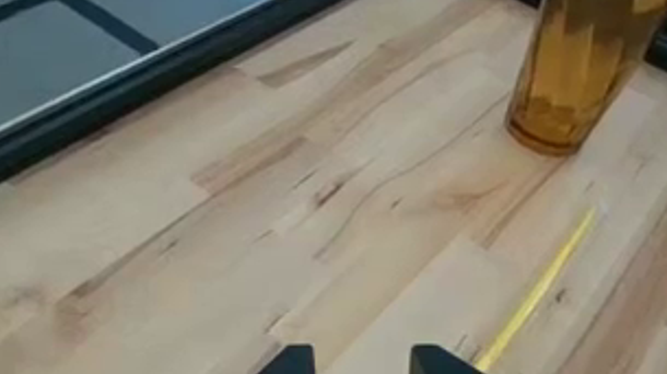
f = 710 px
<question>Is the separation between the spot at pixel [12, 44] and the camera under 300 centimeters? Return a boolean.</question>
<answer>True</answer>
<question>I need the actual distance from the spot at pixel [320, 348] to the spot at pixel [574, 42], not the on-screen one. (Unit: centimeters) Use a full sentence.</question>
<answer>The actual distance between the spot at pixel [320, 348] and the spot at pixel [574, 42] is close to 27.9 centimeters.</answer>
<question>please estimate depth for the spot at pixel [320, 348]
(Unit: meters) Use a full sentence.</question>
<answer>Measured from the camera, the spot at pixel [320, 348] is 0.385 meters away.</answer>
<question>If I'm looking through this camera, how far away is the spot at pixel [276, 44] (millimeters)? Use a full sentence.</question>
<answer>From where the picture was taken, the spot at pixel [276, 44] is about 603 millimeters away.</answer>
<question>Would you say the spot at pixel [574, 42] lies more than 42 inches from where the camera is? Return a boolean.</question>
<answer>False</answer>
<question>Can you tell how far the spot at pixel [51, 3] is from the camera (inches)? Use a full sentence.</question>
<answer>Relative to the camera, the spot at pixel [51, 3] sits at a depth of 86.1 inches.</answer>
